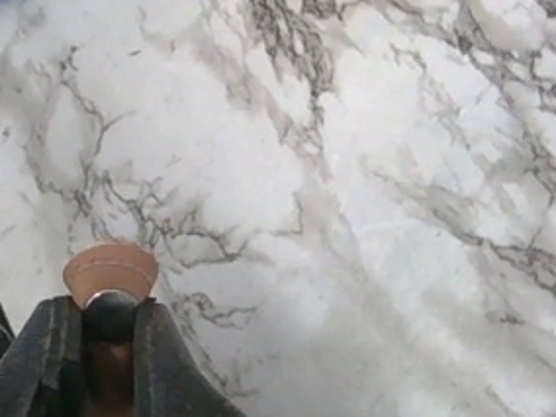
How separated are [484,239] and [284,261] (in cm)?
7.3

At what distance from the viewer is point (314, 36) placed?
372 mm

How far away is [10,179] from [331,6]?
16.8 cm

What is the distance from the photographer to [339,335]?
12.54 inches

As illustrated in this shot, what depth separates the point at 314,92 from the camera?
1.184ft

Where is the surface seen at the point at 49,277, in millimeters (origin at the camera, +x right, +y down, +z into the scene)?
(-101, 30, 366)

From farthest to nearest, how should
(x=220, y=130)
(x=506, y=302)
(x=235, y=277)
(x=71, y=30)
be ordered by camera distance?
(x=71, y=30)
(x=220, y=130)
(x=235, y=277)
(x=506, y=302)

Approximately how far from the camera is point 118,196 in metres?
0.37

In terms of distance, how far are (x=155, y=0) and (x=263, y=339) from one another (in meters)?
0.18

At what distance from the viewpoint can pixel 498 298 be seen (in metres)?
0.31

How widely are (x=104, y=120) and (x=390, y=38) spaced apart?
132 millimetres

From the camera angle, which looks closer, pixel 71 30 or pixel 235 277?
pixel 235 277

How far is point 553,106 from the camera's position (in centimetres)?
32.9

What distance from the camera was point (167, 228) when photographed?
0.36m

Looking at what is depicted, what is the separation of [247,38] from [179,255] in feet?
0.34

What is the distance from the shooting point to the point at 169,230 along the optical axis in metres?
0.36

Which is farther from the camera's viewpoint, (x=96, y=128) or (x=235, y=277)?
(x=96, y=128)

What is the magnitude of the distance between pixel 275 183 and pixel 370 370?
0.282 feet

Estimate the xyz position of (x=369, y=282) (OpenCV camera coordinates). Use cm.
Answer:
(3.2, 2.7, 32.3)

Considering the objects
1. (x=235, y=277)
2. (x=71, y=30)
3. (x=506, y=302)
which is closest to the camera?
(x=506, y=302)

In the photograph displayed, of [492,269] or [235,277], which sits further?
[235,277]

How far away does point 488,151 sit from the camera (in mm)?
329

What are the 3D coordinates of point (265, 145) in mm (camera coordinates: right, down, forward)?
(-7, -26, 359)
